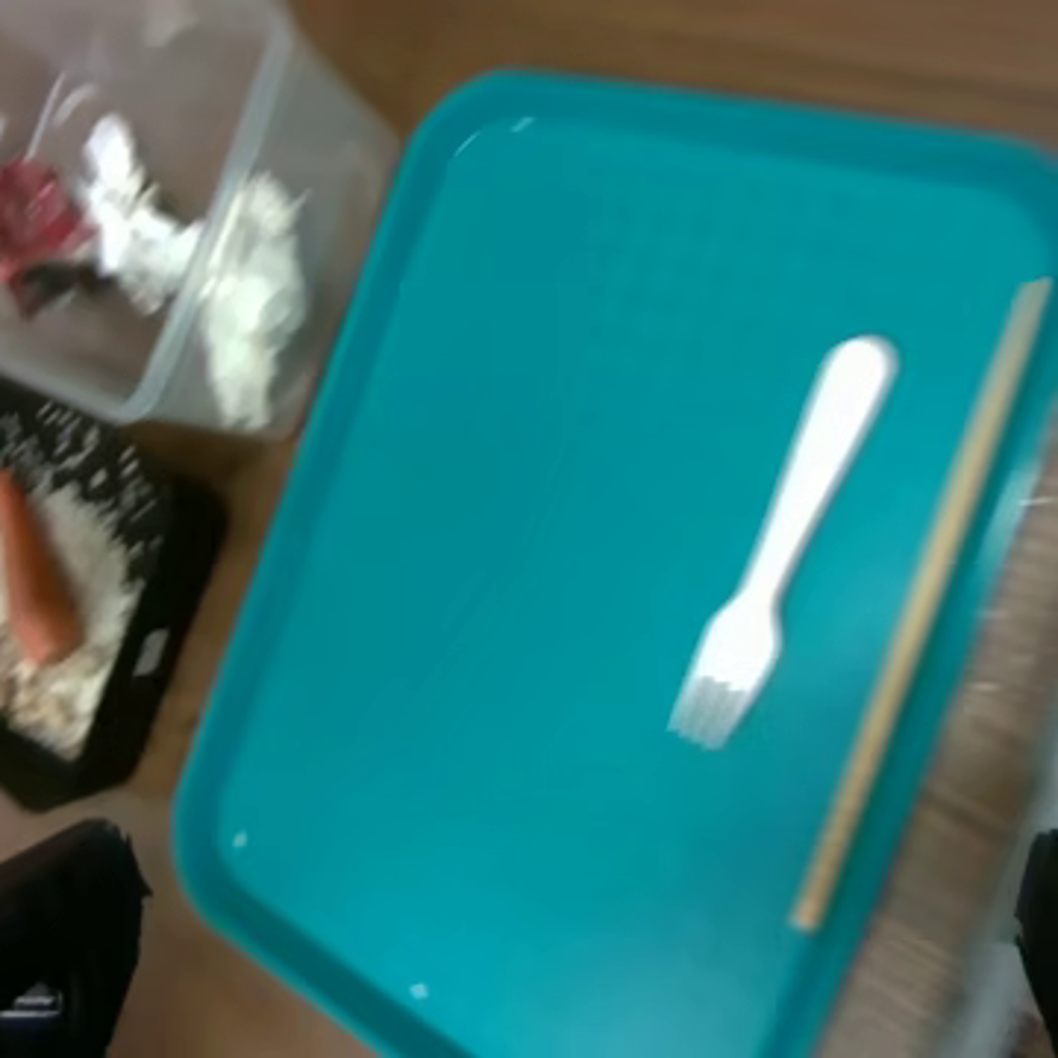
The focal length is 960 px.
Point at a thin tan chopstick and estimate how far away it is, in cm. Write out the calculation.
Position in the image: (1030, 307)
Opposite edges: (803, 930), (1040, 281)
Apparent size = √((1040 - 803)² + (930 - 281)²) = 691 px
Actual size ≈ 24.3 cm
Depth = focal length × actual size / apparent size = 960 × 24.3 / 691 = 33.8 cm
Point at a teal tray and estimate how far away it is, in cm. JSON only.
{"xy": [501, 868], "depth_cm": 39.2}
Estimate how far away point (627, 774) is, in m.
0.374
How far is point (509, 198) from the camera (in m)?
0.436
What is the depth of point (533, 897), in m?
0.385
